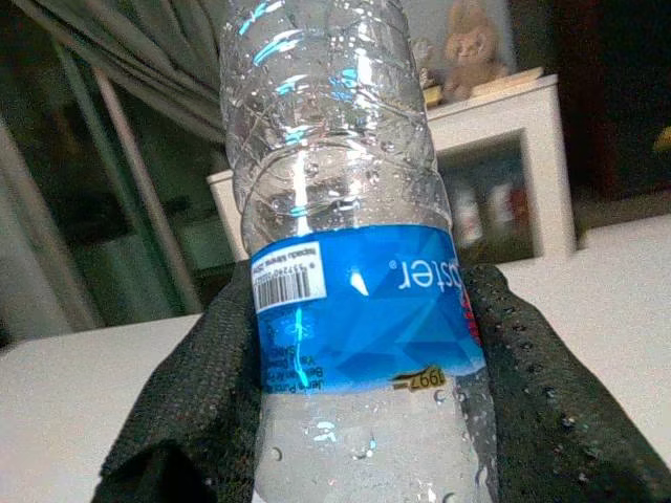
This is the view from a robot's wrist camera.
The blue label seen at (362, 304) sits 0.068 m from the camera.
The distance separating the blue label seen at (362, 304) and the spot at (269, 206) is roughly 0.026 m.
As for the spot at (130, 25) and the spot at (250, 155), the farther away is the spot at (130, 25).
